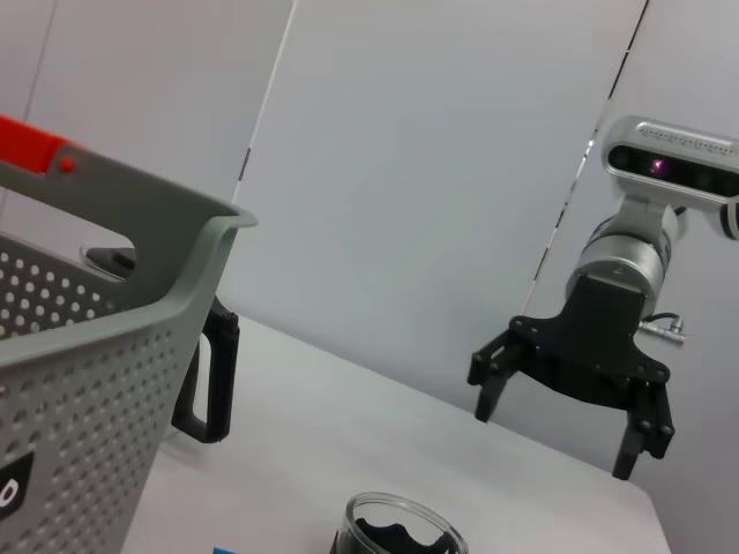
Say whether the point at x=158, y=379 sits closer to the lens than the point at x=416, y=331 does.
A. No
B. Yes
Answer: B
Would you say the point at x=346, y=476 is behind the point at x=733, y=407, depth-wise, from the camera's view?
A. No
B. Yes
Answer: A
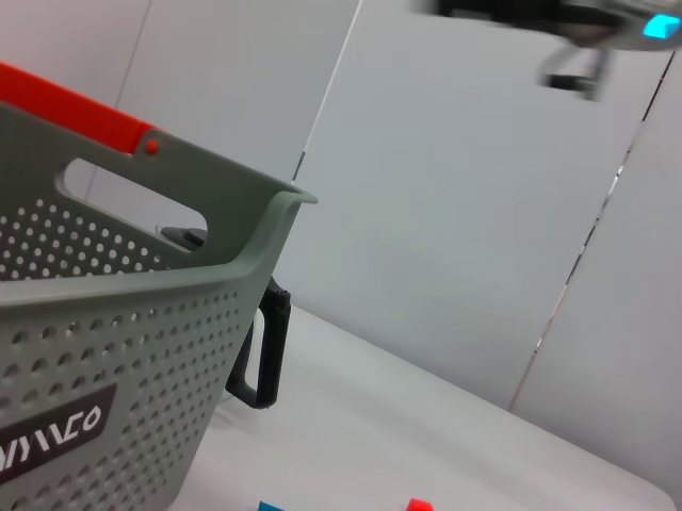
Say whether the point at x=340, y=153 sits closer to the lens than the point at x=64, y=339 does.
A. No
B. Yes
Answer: A
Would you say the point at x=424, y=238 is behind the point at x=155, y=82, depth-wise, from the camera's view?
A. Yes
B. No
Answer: A
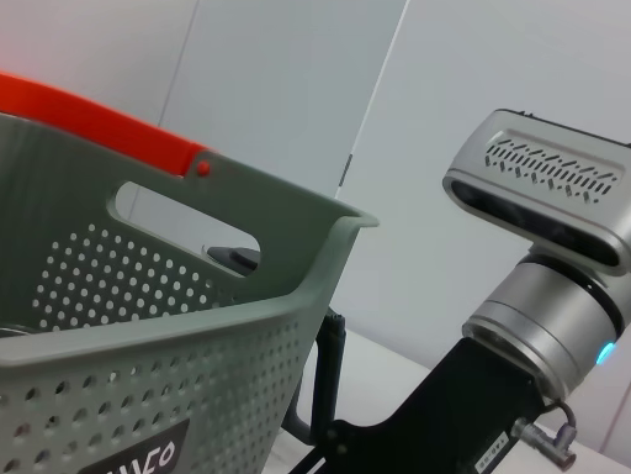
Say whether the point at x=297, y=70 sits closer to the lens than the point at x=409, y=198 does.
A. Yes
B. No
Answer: A
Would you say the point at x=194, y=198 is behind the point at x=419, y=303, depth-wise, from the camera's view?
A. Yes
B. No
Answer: B
